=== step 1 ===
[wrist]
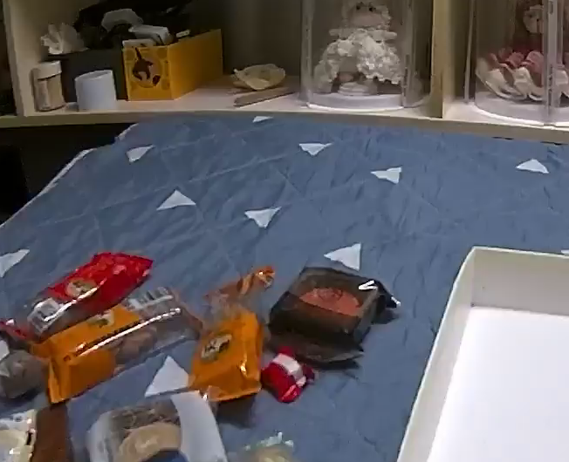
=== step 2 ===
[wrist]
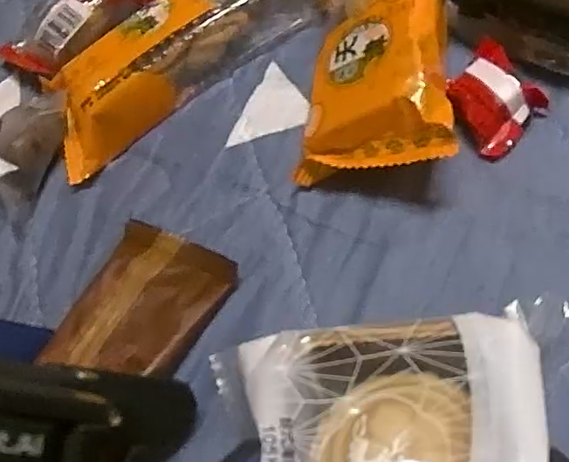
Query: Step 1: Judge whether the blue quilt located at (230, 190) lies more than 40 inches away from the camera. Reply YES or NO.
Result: NO
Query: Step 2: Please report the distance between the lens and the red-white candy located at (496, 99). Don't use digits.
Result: eight inches
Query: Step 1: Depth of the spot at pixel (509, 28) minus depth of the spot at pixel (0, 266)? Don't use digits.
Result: ten inches
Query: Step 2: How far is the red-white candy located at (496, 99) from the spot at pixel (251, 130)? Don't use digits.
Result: four inches
